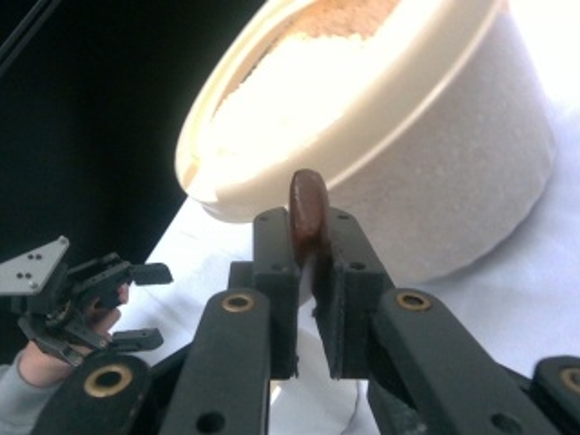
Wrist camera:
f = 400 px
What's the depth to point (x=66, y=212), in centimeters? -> The depth is 103.2 cm.
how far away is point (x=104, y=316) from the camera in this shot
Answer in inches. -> It's 15.5 in away.
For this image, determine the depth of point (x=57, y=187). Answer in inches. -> Maybe 39.9 in.
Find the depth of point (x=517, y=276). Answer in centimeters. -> Around 21.9 cm.
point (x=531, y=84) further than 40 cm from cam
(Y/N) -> N
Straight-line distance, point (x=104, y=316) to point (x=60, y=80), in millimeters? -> I get 858 mm.
